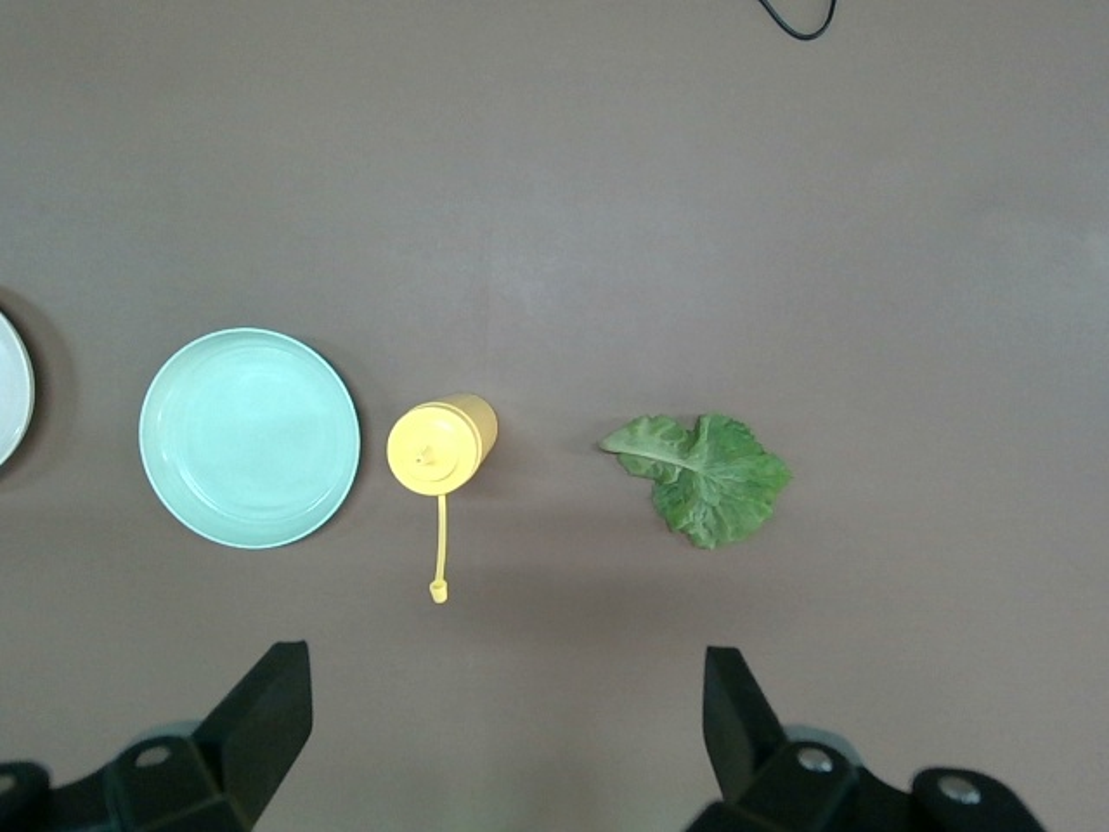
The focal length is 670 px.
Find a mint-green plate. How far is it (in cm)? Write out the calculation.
Location: (248, 423)
Opposite edges: (139, 437), (359, 437)
Size in pixels = 359 - 139 = 220 px
True size ~ 20.0 cm
Depth = focal length * true size / size in pixels = 670 * 20.0 / 220 = 60.9 cm
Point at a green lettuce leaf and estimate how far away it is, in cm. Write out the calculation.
Location: (718, 486)
Opposite edges: (659, 416), (756, 530)
Size in pixels = sqrt((756 - 659)**2 + (530 - 416)**2) = 150 px
True size ~ 13.9 cm
Depth = focal length * true size / size in pixels = 670 * 13.9 / 150 = 62.1 cm
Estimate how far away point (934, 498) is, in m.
0.624
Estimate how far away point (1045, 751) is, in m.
0.644
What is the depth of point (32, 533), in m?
0.630
